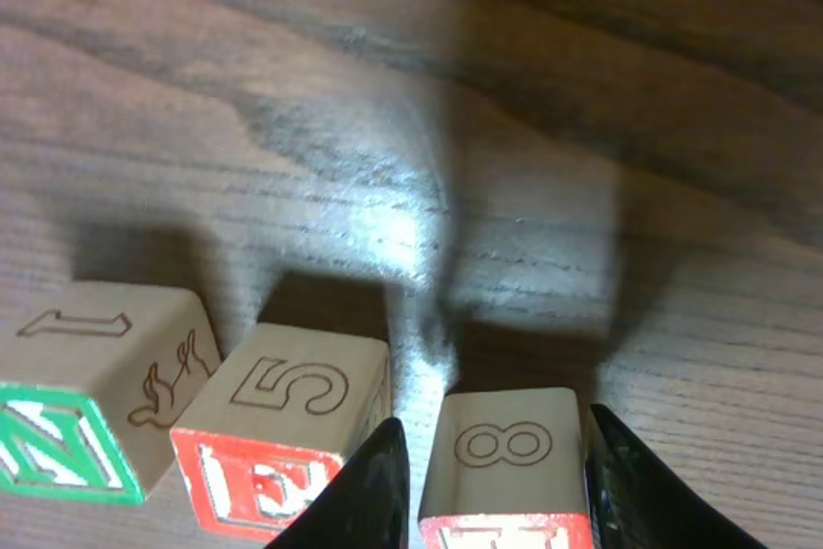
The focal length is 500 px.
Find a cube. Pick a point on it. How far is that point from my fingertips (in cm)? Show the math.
Where the fingertips would meet: pixel (481, 453), depth ≈ 9.5 cm
Cube: pixel (110, 360), depth ≈ 8.4 cm
Ahead = object depth - fingertip depth = 8.4 - 9.5 = -1.1 cm
Right of the fingertips ≈ -6.4 cm
Down from the fingertips ≈ -2.0 cm
Distance = √(ahead² + right² + down²) = √((-1.1)² + (-6.4)² + (-2.0)²) = 6.8 cm
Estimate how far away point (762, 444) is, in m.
0.111
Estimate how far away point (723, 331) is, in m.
0.097
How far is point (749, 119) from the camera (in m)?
0.077
